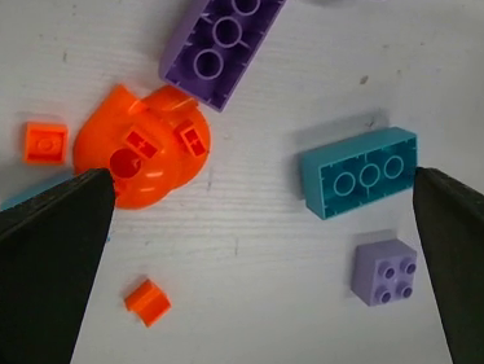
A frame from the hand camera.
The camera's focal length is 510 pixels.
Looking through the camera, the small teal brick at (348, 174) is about 268 mm away.
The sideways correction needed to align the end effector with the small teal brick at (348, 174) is 43 mm to the right.
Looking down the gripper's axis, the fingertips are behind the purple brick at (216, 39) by 83 mm.
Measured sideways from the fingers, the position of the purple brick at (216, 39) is 21 mm to the left.
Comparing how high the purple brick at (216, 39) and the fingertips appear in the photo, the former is higher.
